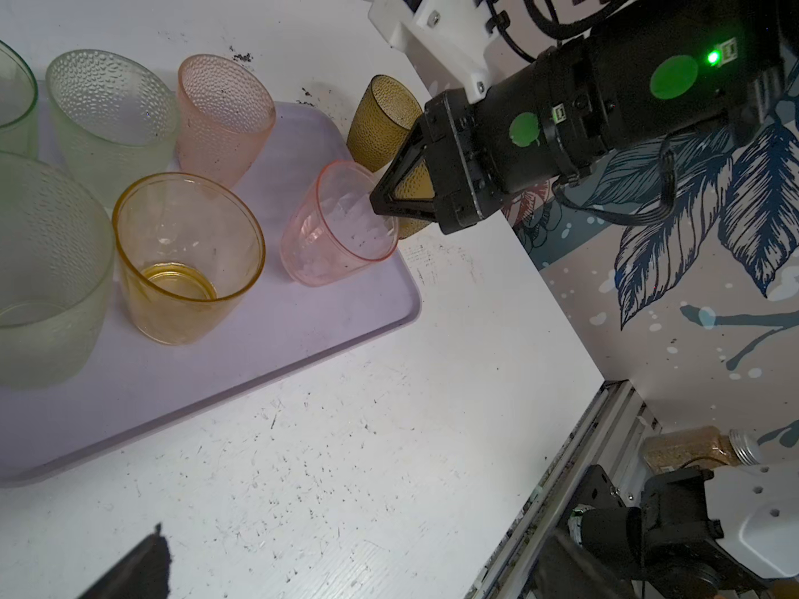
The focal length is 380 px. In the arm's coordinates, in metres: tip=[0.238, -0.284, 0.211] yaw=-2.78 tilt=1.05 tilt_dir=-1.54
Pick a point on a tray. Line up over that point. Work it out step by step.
Tray: at (17, 436)
Where the gripper would land: (193, 555)
Offset right in the picture ~ -0.108 m
Offset up in the picture ~ 0.057 m
Picture right, in the arm's axes = (cos(yaw), sin(yaw)) = (cos(-2.78), sin(-2.78)) = (-0.935, -0.354)
Picture up, in the arm's axes = (-sin(yaw), cos(yaw)) = (0.354, -0.935)
Move = offset right * picture right + offset up * picture up = -0.108 * (-0.935, -0.354) + 0.057 * (0.354, -0.935) = (0.121, -0.015) m
New position = tip + move = (0.238, -0.284) + (0.121, -0.015) = (0.359, -0.299) m
Distance to move = sqrt(0.121**2 + (-0.015)**2) = 0.122 m
Already lined up (within 0.02 m)? 0.122 >= 0.02, so no
